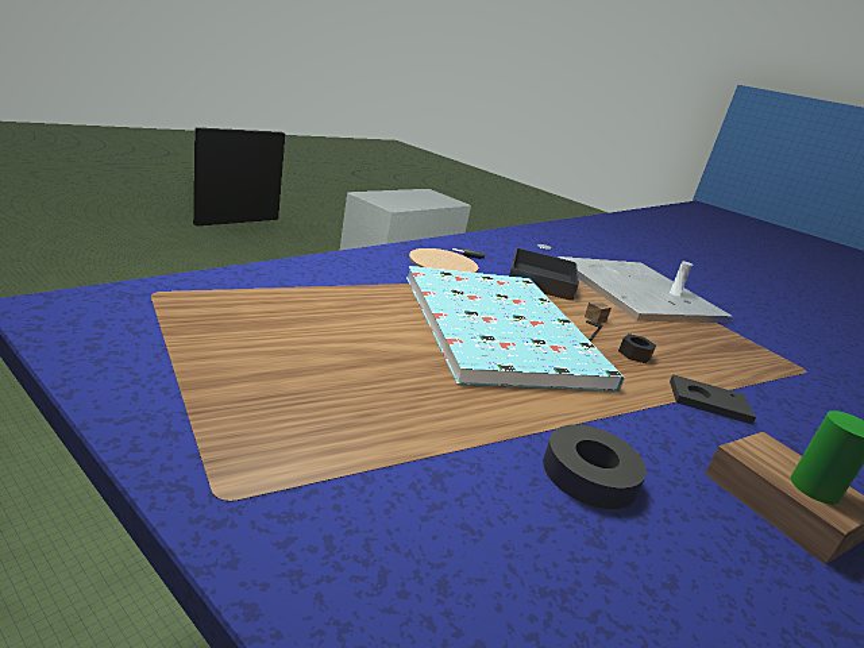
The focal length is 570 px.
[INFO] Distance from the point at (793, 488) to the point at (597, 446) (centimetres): 13.7
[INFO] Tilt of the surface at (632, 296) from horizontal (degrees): 2
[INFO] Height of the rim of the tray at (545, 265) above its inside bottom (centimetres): 2.2
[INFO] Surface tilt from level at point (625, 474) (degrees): 0
